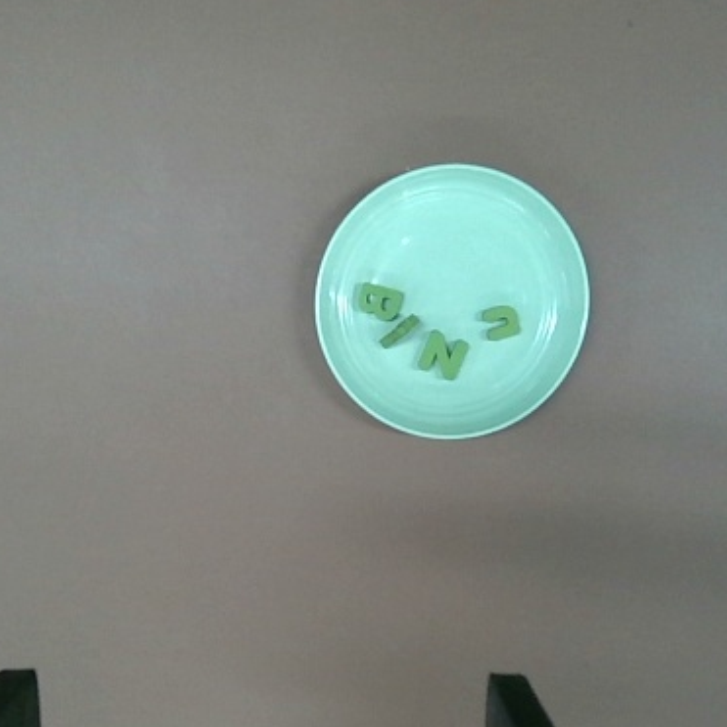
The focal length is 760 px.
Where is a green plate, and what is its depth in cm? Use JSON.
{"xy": [453, 245], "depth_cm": 56.8}
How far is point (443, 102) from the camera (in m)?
0.560
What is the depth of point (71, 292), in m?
0.596
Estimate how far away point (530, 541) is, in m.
0.608
